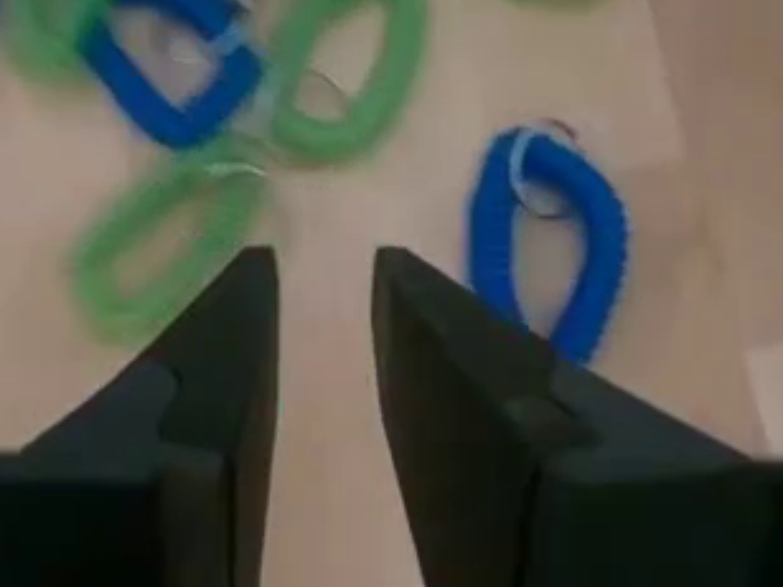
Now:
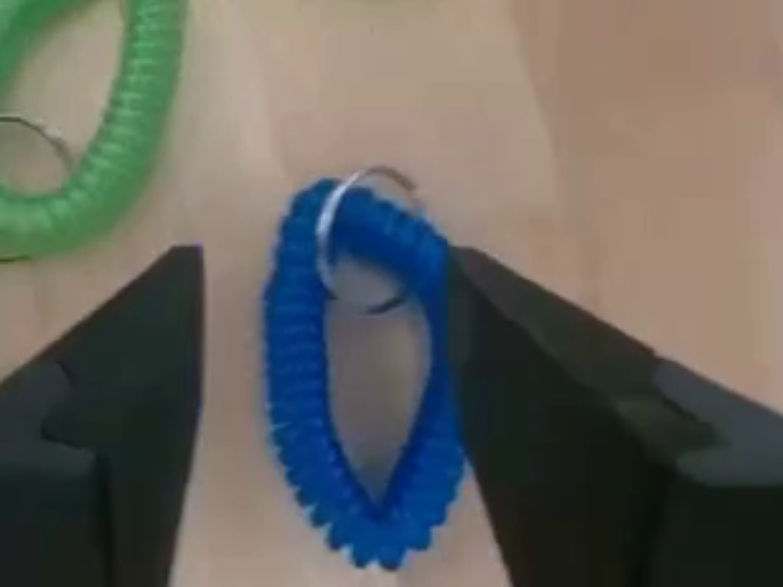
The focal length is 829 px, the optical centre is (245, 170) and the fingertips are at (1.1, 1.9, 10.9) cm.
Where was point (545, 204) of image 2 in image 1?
[673, 157]
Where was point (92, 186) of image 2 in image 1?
[359, 120]
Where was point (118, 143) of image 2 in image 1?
[377, 94]
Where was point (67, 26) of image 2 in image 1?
[350, 17]
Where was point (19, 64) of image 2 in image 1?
[319, 39]
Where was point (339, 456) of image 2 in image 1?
[517, 313]
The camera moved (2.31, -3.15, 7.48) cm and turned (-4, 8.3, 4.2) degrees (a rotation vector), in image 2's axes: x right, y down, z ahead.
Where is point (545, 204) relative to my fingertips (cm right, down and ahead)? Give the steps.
In image 1: (673, 157)
Lens distortion: small
Without the rotation = (673, 157) rotated by (4, -8.3, -4.2) degrees = (528, 76)
Disparity in y = 76 − 204 = -128 px
Pixels from centre = 76 − 170 = -94 px
Depth = (focal length × move down − pixels from centre × move ahead) / disparity = (829 × (-3.15) − (-94) × 7.48) / (-128) = (-2611.35 − (-703.12)) / (-128) = -1908.23 / (-128) = 14.9 cm
Right of the camera = (x − centre x) × depth / focal length = (545 − 245) × 14.9 / 829 = 5.4 cm
Down from the camera = (y − centre y) × depth / focal length = (204 − 170) × 14.9 / 829 = 0.6 cm
From the fingertips = (right, down, depth) − fingertips = (5.4, 0.6, 14.9) − (1.1, 1.9, 10.9) = (4.3, -1.3, 4.0) cm
Between the fingers? no
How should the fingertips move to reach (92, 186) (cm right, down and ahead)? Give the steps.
In image 1: (359, 120)
Lens distortion: small
Without the rotation = (359, 120) rotated by (4, -8.3, -4.2) degrees = (233, 58)
Disparity in x = 233 − 92 = 141 px
Pixels from centre = 233 − 245 = -12 px
Depth = (focal length × move right − pixels from centre × move ahead) / disparity = (829 × 2.31 − (-12) × 7.48) / 141 = (1914.99 − (-89.76)) / 141 = 2004.75 / 141 = 14.2 cm
Right of the camera = (x − centre x) × depth / focal length = (92 − 245) × 14.2 / 829 = -2.6 cm
Down from the camera = (y − centre y) × depth / focal length = (186 − 170) × 14.2 / 829 = 0.3 cm
From the fingertips = (right, down, depth) − fingertips = (-2.6, 0.3, 14.2) − (1.1, 1.9, 10.9) = (-3.7, -1.6, 3.3) cm
Between the fingers? no
